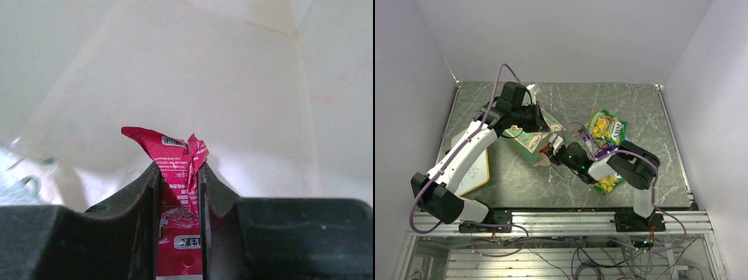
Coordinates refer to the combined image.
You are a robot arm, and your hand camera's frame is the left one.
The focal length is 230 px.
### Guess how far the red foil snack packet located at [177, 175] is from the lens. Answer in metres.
About 0.126m.

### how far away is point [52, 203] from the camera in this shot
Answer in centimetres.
16.1cm from the camera.

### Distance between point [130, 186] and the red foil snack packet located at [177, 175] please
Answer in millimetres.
My estimate is 33mm.

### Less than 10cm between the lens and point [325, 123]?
no

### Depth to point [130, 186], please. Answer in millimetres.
The depth is 100mm.

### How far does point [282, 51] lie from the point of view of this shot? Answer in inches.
I'd estimate 10.5in.

